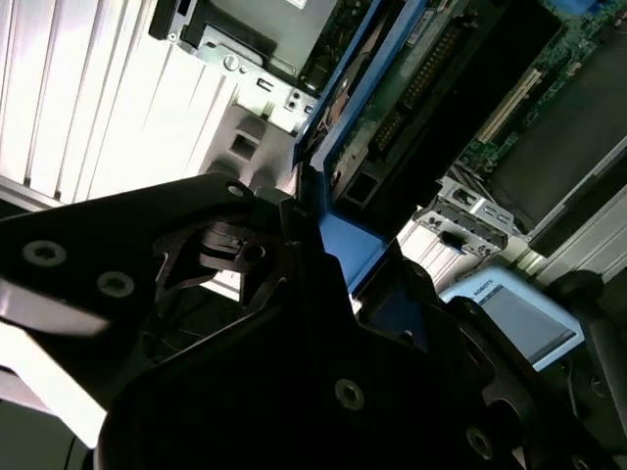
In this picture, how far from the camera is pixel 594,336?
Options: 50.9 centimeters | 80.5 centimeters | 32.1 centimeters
50.9 centimeters

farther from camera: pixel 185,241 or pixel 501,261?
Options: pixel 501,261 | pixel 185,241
pixel 501,261

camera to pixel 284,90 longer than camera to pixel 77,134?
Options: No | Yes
No

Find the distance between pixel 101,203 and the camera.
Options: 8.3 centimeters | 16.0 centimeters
8.3 centimeters

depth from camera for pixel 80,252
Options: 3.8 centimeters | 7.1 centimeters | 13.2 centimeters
7.1 centimeters

